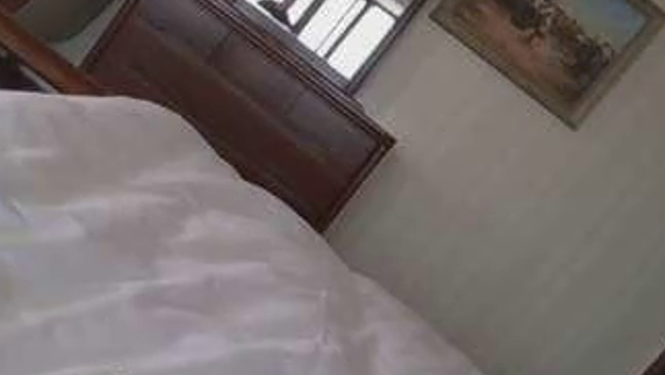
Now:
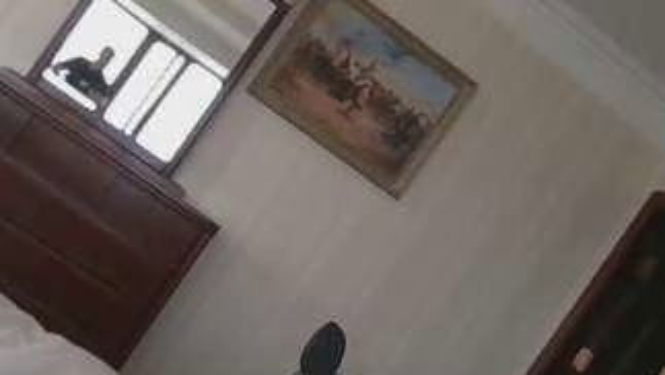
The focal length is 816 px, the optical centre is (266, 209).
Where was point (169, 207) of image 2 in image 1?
[351, 119]
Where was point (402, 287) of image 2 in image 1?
[573, 217]
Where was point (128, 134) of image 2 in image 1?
[316, 54]
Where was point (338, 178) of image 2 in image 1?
[515, 105]
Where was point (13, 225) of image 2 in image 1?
[209, 129]
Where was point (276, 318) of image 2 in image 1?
[445, 237]
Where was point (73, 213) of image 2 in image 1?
[262, 120]
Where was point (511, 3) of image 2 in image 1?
out of view
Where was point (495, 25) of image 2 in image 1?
out of view
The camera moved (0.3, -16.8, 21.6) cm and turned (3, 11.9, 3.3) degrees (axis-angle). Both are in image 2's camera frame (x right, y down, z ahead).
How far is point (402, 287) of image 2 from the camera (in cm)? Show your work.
Match in image 1: (573, 217)
Lens distortion: small
Corrected for the turn = (573, 217) rotated by (-3, -11.9, -3.3) degrees = (393, 246)
Shift in y = 246 - 287 = -41 px
Pixels from centre = 246 - 209 = 37 px
Depth = (focal length * move down - pixels from centre * move ahead) / shift = (816 * (-16.8) - 37 * 21.6) / (-41) = (-13708.8 - 799.2) / (-41) = -14508 / (-41) = 353.9 cm
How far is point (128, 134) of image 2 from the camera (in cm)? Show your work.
Match in image 1: (316, 54)
Lens distortion: small
Corrected for the turn = (316, 54) rotated by (-3, -11.9, -3.3) degrees = (138, 99)
Shift in y = 99 - 134 = -35 px
Pixels from centre = 99 - 209 = -110 px
Depth = (focal length * move down - pixels from centre * move ahead) / shift = (816 * (-16.8) - (-110) * 21.6) / (-35) = (-13708.8 - (-2376)) / (-35) = -11332.8 / (-35) = 323.8 cm
